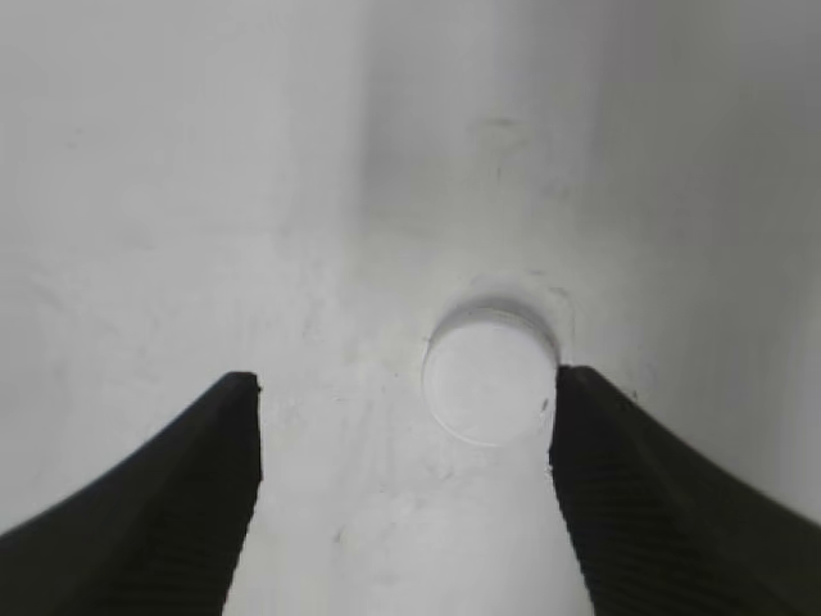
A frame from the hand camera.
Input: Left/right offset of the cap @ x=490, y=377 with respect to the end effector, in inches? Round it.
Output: right by 1in
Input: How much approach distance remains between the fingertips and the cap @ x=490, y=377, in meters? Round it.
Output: 0.06m
